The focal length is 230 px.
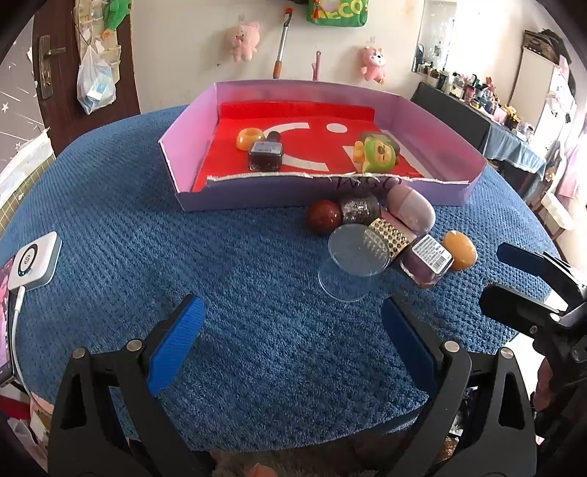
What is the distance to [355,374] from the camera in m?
0.107

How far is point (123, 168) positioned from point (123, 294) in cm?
19.4

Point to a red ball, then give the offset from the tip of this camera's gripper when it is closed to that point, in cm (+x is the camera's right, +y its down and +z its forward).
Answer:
(325, 217), offset (2.4, -4.7, 3.1)

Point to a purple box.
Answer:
(235, 200)

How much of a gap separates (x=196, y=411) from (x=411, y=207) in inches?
7.50

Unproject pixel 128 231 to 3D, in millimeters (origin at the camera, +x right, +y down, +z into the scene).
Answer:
(-143, -3, 161)

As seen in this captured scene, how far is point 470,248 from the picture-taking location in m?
0.153

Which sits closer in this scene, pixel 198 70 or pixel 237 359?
pixel 237 359

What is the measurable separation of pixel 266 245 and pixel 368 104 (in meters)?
0.317

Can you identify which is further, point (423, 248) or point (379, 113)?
point (379, 113)

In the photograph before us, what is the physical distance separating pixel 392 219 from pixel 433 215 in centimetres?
3.4

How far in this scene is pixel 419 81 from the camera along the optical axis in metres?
1.129

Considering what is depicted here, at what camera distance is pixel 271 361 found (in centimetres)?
11.1

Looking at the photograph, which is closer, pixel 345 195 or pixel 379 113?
pixel 345 195

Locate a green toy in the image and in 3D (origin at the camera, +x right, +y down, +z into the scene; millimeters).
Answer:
(380, 152), at (92, -85, 212)

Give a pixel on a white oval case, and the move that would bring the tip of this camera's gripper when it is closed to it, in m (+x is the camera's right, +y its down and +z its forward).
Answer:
(411, 213), offset (0.088, -0.050, 0.020)

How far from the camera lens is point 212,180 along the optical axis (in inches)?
5.81

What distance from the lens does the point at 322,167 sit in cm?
23.8

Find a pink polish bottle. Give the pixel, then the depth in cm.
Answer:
(427,259), 14.1 cm

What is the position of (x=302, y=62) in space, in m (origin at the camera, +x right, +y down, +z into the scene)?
(0.061, -0.975, 1.017)

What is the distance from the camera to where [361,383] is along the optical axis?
103mm

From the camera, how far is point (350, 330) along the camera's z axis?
12.5cm

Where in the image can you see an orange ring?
(250, 138)
